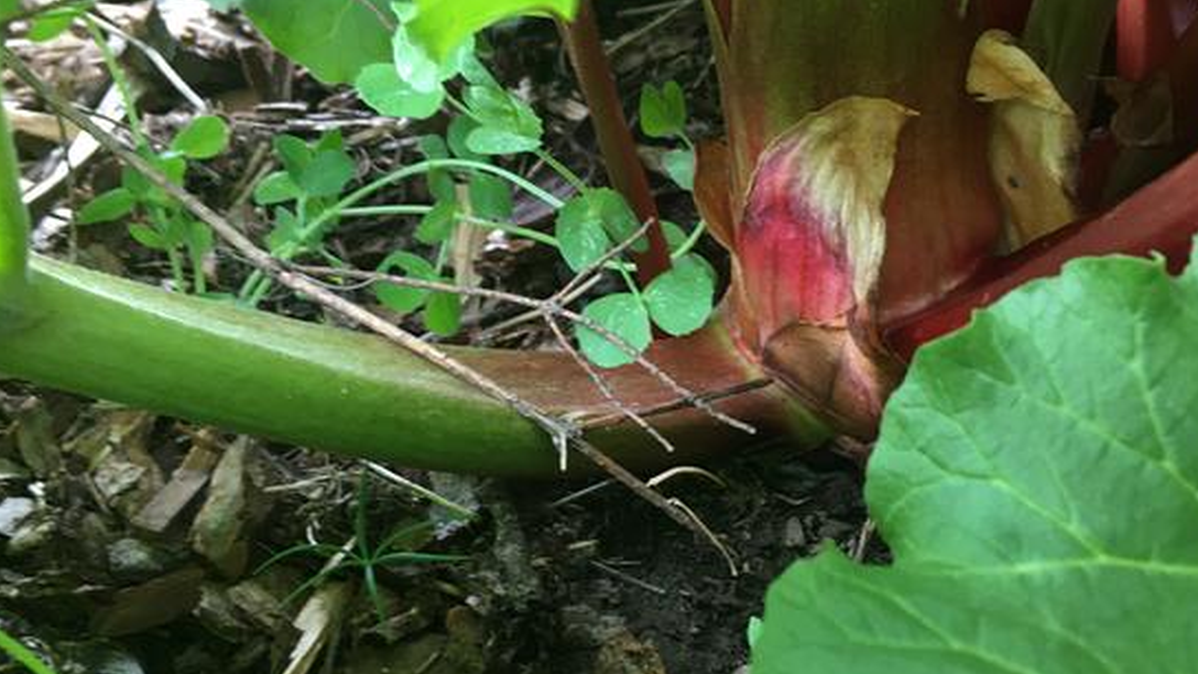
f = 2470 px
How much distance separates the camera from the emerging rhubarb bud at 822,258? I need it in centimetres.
50.1
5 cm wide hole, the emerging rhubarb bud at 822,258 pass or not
Yes
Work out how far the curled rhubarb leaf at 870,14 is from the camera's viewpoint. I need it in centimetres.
48.9
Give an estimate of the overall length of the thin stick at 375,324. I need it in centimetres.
17.5
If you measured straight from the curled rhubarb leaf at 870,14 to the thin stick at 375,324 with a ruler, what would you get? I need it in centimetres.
11.7
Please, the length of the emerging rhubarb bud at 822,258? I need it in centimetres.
6.0
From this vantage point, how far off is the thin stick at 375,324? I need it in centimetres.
49.9
